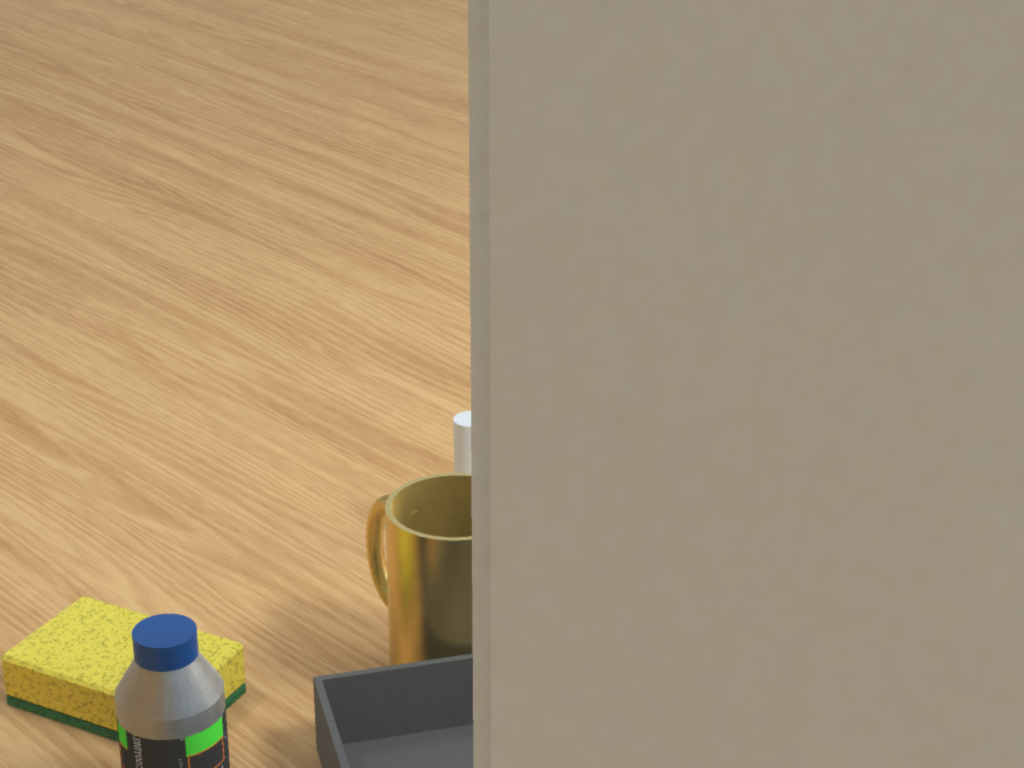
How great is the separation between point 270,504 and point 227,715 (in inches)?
9.13

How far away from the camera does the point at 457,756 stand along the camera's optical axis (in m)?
0.98

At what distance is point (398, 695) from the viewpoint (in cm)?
99.0

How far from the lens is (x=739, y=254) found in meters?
0.45

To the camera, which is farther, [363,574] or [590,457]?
[363,574]

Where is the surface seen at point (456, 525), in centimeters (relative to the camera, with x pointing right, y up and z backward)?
(-3.0, -7.7, -104.8)

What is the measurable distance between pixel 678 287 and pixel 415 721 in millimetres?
582

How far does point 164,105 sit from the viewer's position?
2013 mm

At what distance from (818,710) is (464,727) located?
1.736 feet

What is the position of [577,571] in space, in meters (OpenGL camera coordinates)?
(0.017, -0.048, -0.500)

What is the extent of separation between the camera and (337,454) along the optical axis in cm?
129.5

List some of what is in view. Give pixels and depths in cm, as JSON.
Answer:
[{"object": "bottle", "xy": [170, 700], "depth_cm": 89.1}]

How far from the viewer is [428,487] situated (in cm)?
103.3

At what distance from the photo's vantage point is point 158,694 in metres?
0.89

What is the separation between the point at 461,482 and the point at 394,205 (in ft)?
2.42

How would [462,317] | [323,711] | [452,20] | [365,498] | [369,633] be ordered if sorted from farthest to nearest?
1. [452,20]
2. [462,317]
3. [365,498]
4. [369,633]
5. [323,711]

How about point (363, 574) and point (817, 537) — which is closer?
point (817, 537)

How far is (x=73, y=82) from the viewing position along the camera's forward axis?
6.852 ft
